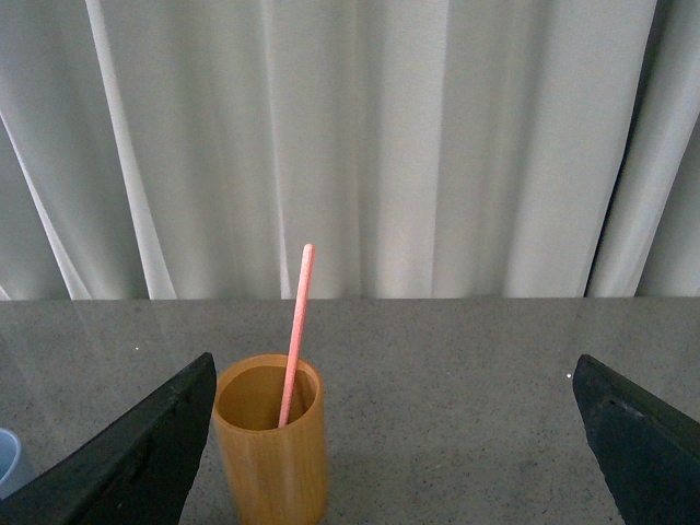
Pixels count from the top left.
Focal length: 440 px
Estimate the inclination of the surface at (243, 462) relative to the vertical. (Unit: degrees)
0 deg
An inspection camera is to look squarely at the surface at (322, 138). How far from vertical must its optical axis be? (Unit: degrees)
89 deg
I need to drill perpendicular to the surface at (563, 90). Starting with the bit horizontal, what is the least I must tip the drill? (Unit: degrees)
2 deg
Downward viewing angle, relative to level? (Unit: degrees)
29 deg
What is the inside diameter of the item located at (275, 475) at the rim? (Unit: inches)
3 in
